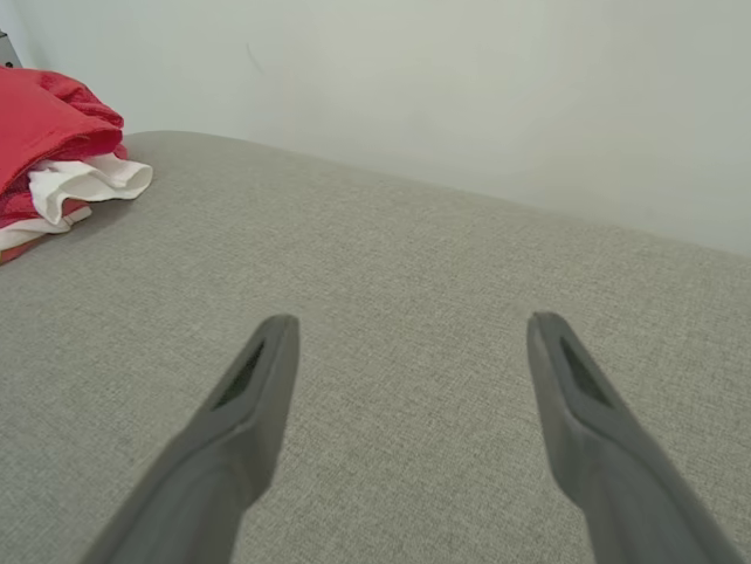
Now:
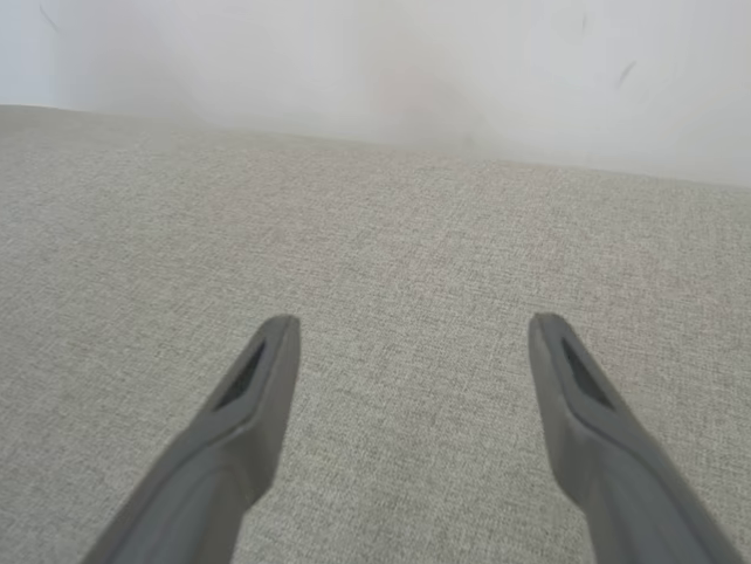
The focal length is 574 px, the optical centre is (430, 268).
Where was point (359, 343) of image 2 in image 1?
hidden
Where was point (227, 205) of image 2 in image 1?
[459, 271]
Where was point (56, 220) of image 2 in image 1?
[302, 266]
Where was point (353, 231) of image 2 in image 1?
[591, 316]
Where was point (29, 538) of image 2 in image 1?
out of view
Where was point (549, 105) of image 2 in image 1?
[743, 191]
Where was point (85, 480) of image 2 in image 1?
[384, 544]
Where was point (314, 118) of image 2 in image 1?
[489, 175]
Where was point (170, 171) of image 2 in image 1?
[394, 227]
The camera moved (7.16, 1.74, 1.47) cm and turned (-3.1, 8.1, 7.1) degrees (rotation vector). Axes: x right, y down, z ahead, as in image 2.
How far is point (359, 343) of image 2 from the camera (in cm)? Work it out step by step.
In image 1: hidden, so can't triangulate
Depth by eye ≈ 20.2 cm
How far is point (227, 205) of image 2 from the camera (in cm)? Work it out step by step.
In image 1: (459, 271)
Lens distortion: small
With the camera's turn undone = (459, 271) rotated by (3.1, -8.1, -7.1) degrees = (376, 241)
Parallax in x = 376 - 227 = 149 px
Pixels from centre = 376 - 430 = -54 px
Depth = (focal length × move right - pixels from centre × move ahead) / parallax = (574 × 7.16 - (-54) × 1.47) / 149 = (4109.84 - (-79.38)) / 149 = 4189.22 / 149 = 28.1 cm
